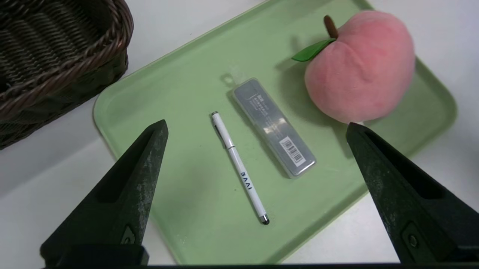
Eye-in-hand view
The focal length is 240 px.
### will need to grip the peach near <359, 67>, how wide is it
I need it in inches. Reply in plain English.
roughly 3.9 inches

### If I'm looking through this camera, how far away is the peach near <359, 67> (inches)? Reply in plain English.
The depth is 8.8 inches.

### From where this photo was taken, how far away is the pen near <239, 168> (inches)? Reply in plain English.
The pen near <239, 168> sits about 10.6 inches away.

